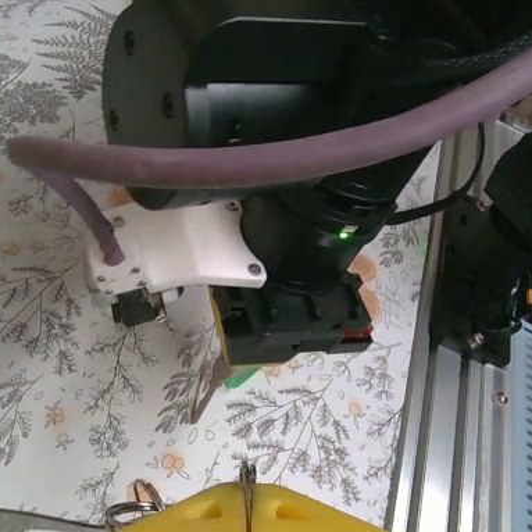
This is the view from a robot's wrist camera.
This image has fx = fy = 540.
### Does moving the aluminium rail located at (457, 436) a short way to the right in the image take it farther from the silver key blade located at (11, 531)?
yes

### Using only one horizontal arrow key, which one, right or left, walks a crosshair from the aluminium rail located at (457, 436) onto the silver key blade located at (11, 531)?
left

